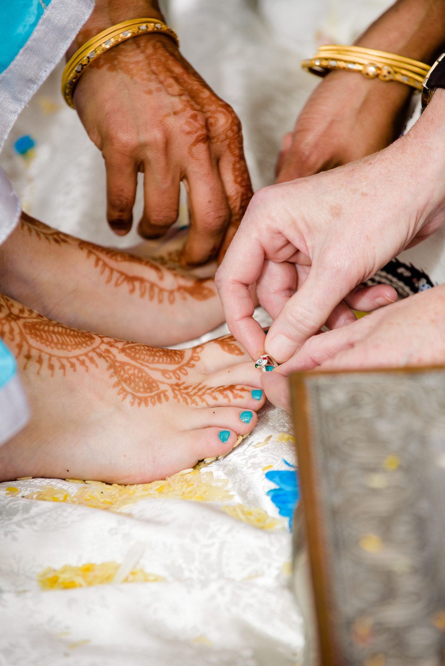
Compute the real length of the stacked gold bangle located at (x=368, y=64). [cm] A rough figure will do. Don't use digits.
six centimetres

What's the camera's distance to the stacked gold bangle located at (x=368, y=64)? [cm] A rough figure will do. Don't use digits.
thirty-four centimetres

